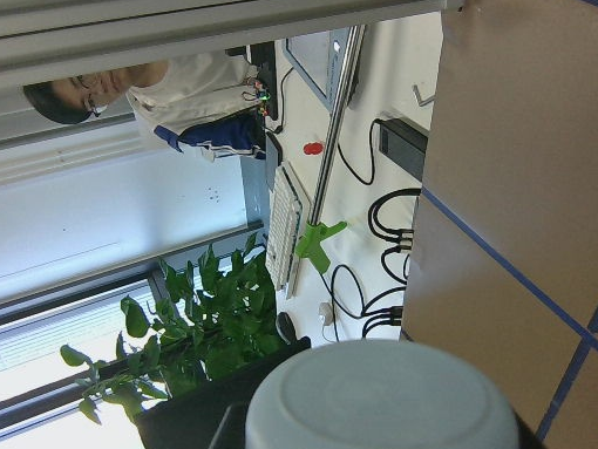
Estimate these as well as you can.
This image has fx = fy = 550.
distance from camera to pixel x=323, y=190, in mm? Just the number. 871
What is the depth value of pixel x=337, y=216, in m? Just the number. 1.040
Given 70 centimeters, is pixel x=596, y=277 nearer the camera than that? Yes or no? yes
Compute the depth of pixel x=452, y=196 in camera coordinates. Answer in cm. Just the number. 55.5
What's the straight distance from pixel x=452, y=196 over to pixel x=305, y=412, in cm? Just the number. 47.7
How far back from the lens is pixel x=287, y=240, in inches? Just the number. 49.8
